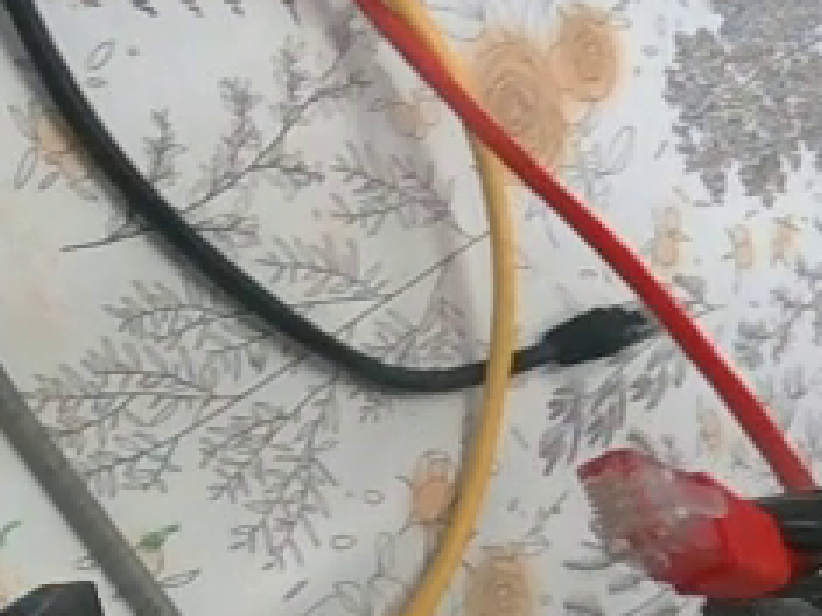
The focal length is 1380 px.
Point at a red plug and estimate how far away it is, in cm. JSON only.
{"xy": [683, 530], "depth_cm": 15.6}
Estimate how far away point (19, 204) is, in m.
0.283
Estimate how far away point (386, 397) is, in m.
0.355
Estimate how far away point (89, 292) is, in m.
0.294
